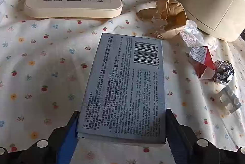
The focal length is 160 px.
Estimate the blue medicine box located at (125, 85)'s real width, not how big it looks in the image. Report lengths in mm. Roughly 60 millimetres.
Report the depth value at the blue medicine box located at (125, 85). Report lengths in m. The depth is 0.118 metres.
